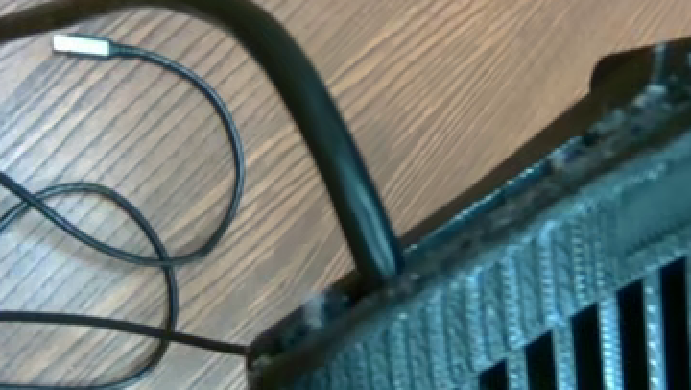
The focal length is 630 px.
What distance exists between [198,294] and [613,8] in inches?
20.86

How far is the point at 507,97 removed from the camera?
548 mm

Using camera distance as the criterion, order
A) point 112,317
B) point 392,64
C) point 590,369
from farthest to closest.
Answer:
point 392,64 → point 112,317 → point 590,369

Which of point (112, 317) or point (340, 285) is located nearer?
point (340, 285)

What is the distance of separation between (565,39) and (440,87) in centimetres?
17.7

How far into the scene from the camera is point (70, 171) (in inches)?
14.05

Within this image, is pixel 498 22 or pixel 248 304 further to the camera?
pixel 498 22

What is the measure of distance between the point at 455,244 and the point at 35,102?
35.1 centimetres

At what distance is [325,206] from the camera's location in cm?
43.3

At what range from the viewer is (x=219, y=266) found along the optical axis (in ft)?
1.273

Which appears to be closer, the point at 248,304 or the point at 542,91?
the point at 248,304

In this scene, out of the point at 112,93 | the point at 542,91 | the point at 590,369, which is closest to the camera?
the point at 590,369

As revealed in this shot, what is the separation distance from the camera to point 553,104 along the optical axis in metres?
0.578

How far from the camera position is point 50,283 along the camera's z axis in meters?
0.340

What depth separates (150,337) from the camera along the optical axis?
0.359m

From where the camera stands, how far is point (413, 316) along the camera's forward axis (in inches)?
2.13

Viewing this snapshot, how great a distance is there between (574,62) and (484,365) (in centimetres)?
61.0

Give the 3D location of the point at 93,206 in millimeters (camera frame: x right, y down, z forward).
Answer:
(-140, 7, 359)

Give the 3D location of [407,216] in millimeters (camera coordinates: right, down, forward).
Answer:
(48, 16, 468)

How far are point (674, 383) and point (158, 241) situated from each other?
34.2 centimetres

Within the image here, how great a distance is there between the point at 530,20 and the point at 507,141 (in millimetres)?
128

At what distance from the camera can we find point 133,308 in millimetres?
358

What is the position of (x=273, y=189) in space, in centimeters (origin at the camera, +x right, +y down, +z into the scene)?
(-4.6, -0.3, 41.7)
